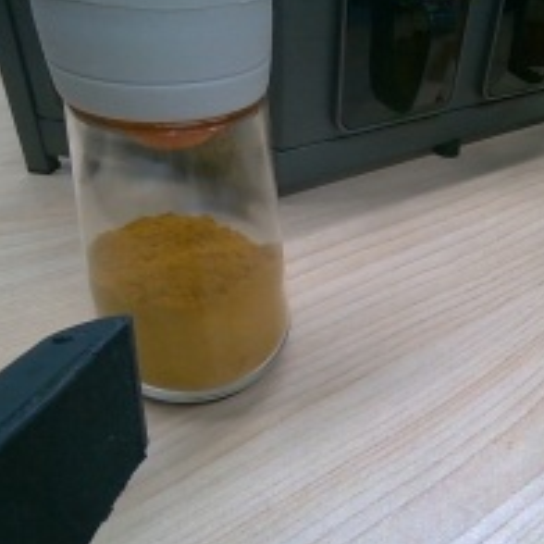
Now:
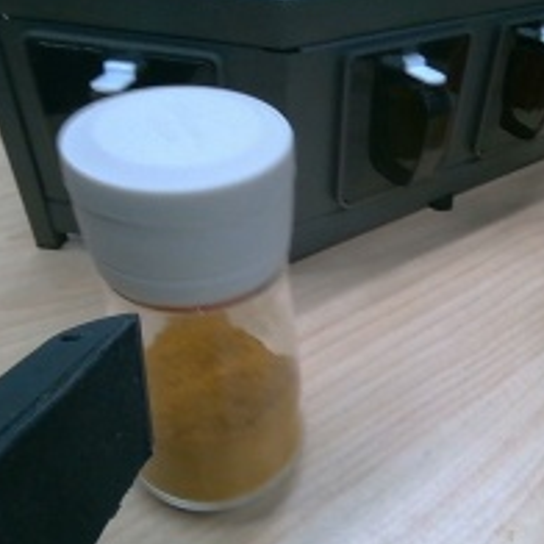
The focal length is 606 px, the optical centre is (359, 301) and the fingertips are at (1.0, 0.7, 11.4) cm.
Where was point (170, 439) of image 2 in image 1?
[136, 304]
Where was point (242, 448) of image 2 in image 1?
[216, 320]
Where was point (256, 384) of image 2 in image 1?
[234, 262]
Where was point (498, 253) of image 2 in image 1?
[505, 195]
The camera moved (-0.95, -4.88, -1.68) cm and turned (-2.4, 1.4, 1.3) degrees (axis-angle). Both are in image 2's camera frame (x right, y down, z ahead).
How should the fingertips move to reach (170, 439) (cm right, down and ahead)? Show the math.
Match in image 1: (136, 304)
Lens distortion: small
Corrected for the turn = (136, 304) rotated by (2.4, -1.4, -1.3) degrees = (119, 284)
Disparity in y = 284 - 439 = -155 px
Pixels from centre = 284 - 301 = -17 px
Depth = (focal length * move down - pixels from centre * move ahead) / disparity = (606 * (-4.88) - (-17) * (-1.68)) / (-155) = (-2957.28 - 28.56) / (-155) = -2985.84 / (-155) = 19.3 cm
Right of the camera = (x - centre x) * depth / focal length = (170 - 359) * 19.3 / 606 = -6.0 cm
Down from the camera = (y - centre y) * depth / focal length = (439 - 301) * 19.3 / 606 = 4.4 cm
From the fingertips = (right, down, depth) - fingertips = (-6.0, 4.4, 19.3) - (1.0, 0.7, 11.4) = (-7.0, 3.7, 7.9) cm
If I closed now, would that point be between the fingertips? no
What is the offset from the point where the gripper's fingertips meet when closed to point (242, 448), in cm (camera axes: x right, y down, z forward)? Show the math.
Match in image 1: (216, 320)
Lens distortion: small
Corrected for the turn = (216, 320) rotated by (2.4, -1.4, -1.3) degrees = (201, 298)
Disparity in y = 298 - 448 = -150 px
Pixels from centre = 298 - 301 = -3 px
Depth = (focal length * move down - pixels from centre * move ahead) / disparity = (606 * (-4.88) - (-3) * (-1.68)) / (-150) = (-2957.28 - 5.04) / (-150) = -2962.32 / (-150) = 19.7 cm
Right of the camera = (x - centre x) * depth / focal length = (242 - 359) * 19.7 / 606 = -3.8 cm
Down from the camera = (y - centre y) * depth / focal length = (448 - 301) * 19.7 / 606 = 4.8 cm
From the fingertips = (right, down, depth) - fingertips = (-3.8, 4.8, 19.7) - (1.0, 0.7, 11.4) = (-4.8, 4.1, 8.3) cm
If I closed now, would that point be between the fingertips? no
